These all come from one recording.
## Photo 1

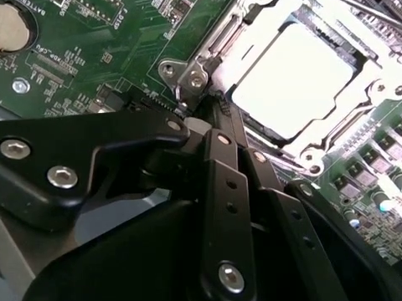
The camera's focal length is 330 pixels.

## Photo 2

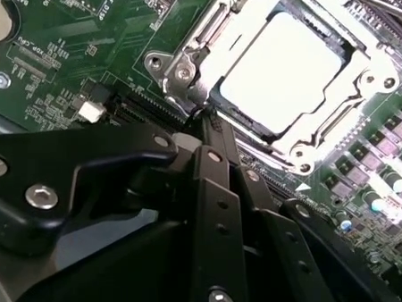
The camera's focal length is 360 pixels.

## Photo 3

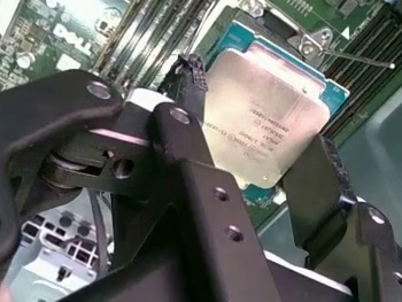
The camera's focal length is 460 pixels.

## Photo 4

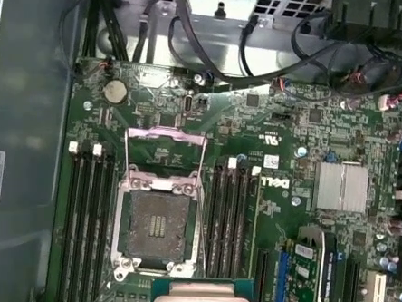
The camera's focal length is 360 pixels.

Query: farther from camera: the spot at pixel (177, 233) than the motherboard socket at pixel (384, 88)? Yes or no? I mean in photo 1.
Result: no
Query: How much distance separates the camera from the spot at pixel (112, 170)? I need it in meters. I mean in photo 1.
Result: approximately 0.096 meters
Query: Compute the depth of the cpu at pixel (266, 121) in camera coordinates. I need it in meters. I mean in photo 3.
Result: approximately 0.152 meters
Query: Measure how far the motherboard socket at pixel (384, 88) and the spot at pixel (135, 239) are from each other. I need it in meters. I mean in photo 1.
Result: approximately 0.136 meters
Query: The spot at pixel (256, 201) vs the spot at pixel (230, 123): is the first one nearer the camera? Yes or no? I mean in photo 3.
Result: no
